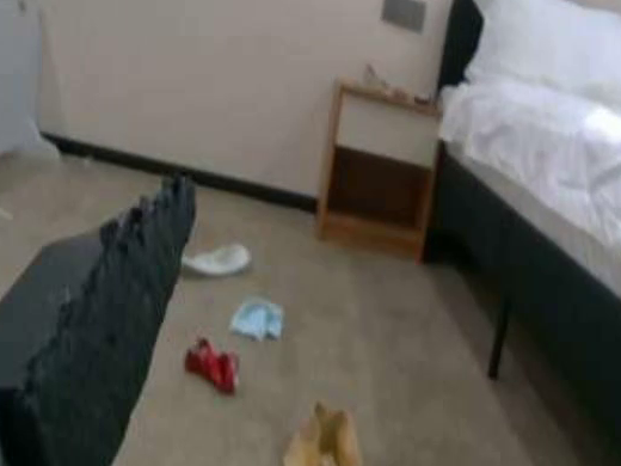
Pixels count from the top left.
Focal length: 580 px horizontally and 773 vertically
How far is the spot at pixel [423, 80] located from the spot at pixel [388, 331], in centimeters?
106.6
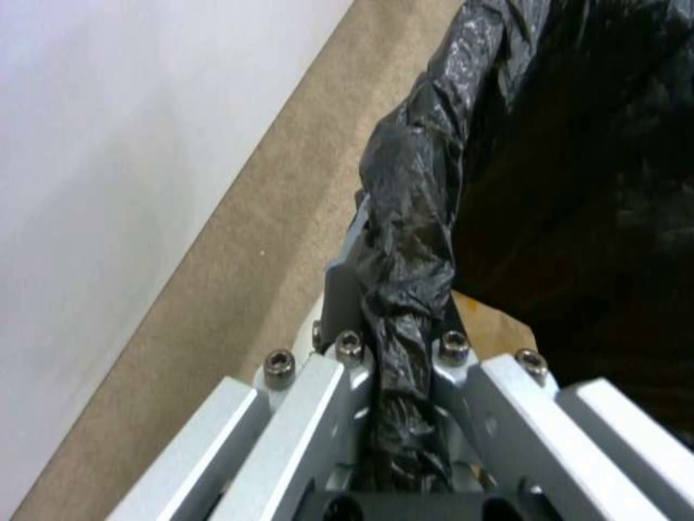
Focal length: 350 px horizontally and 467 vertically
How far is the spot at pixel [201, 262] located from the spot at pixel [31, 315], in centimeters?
25.2
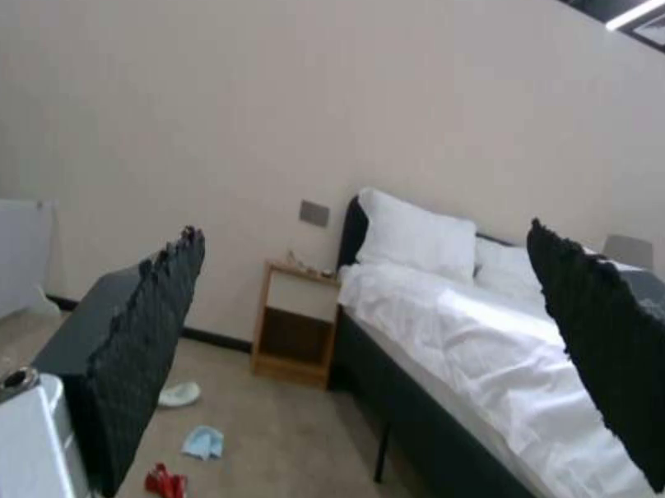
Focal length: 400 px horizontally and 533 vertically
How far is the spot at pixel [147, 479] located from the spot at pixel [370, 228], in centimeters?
152.0
